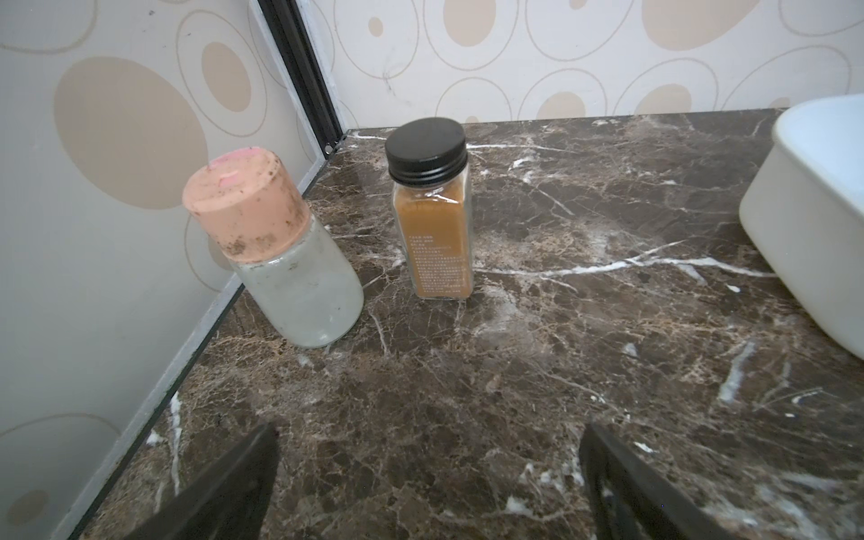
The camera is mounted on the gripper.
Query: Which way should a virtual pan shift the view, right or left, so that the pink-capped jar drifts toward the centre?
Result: Left.
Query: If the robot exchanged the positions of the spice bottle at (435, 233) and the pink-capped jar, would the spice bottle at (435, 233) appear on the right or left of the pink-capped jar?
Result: Left.
